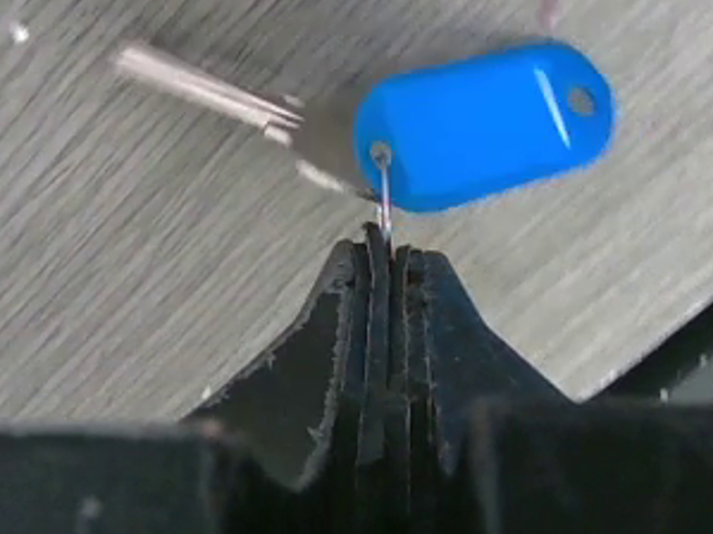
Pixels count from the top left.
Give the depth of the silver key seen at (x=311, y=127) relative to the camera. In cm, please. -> Around 16.3 centimeters
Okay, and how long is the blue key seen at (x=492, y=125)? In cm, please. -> Around 4.5 centimeters
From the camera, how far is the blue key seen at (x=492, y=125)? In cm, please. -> Around 14.9 centimeters
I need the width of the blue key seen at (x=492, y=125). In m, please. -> Around 0.022 meters
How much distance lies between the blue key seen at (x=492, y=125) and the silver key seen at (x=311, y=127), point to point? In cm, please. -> Around 3.4 centimeters
